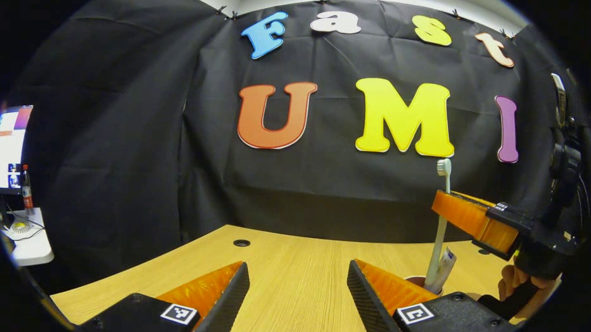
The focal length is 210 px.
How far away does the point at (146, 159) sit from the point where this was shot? It's about 0.575 m away.
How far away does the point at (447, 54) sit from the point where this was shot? It's about 0.575 m away.
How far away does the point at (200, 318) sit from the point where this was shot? It's about 0.061 m away.
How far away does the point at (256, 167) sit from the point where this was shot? It's about 0.703 m away.
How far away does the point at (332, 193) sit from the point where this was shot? It's about 0.644 m away.
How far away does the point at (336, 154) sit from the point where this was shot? It's about 0.651 m away.
